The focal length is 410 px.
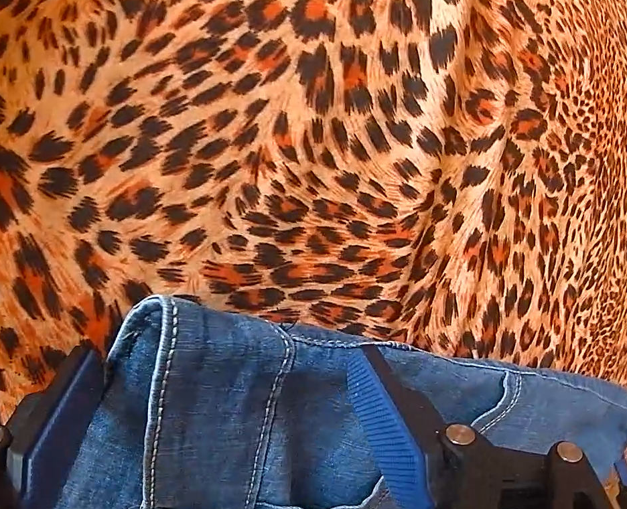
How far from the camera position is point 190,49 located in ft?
0.438

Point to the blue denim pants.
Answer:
(238,445)

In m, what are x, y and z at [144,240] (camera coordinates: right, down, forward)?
(-0.059, -0.005, 0.136)

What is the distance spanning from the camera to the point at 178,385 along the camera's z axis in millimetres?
125

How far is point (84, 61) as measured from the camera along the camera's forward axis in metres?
0.114

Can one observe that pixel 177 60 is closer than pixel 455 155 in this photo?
Yes

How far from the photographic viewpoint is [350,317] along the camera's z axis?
0.180 metres

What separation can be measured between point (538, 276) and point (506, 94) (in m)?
0.118

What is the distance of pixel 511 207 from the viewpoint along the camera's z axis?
0.738 ft

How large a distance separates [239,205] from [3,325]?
99mm

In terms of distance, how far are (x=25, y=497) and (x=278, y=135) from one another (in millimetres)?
142

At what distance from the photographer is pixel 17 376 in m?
0.118

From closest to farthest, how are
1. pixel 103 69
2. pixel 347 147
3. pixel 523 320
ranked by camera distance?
pixel 103 69 < pixel 347 147 < pixel 523 320

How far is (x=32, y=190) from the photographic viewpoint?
113 mm

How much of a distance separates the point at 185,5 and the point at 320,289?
126mm

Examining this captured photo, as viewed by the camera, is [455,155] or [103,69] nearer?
[103,69]

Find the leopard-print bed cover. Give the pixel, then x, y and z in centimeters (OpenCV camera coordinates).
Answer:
(218, 83), at (-3.3, -6.3, 14.0)

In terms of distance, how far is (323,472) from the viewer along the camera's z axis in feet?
0.541

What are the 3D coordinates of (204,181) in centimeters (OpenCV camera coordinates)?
(-3.9, -2.6, 14.3)
